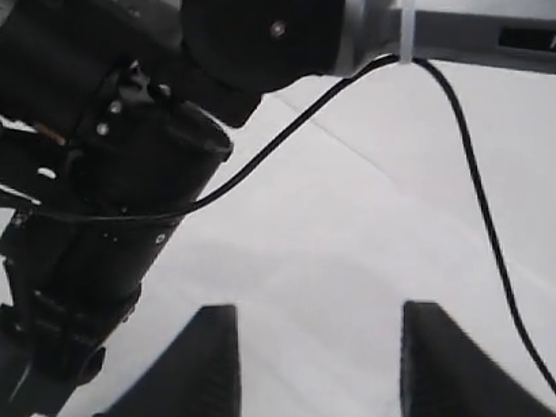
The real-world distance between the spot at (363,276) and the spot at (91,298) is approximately 40.6 centimetres.
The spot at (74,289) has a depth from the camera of 30.4 centimetres.
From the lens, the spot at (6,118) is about 28.4 centimetres away.
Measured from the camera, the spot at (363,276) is 67.6 centimetres away.
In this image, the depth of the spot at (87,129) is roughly 27.6 centimetres.
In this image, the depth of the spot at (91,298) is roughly 30.7 centimetres.
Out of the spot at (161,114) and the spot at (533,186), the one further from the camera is the spot at (533,186).
